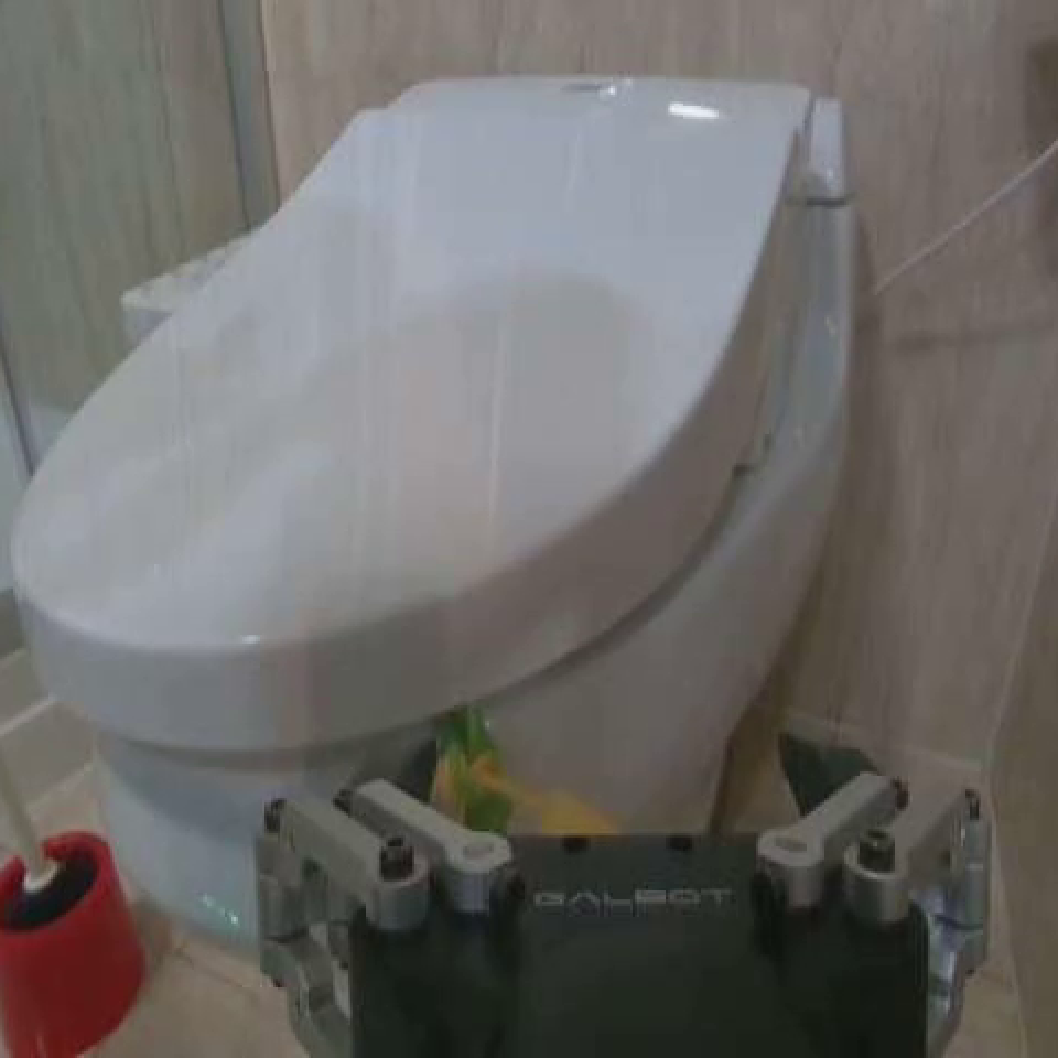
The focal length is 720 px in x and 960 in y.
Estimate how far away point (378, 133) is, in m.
0.592
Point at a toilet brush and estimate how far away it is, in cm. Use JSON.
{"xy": [65, 957], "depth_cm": 61.3}
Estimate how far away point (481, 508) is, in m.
0.312
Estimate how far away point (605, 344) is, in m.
0.389
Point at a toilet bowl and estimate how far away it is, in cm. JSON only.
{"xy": [481, 439], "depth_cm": 34.7}
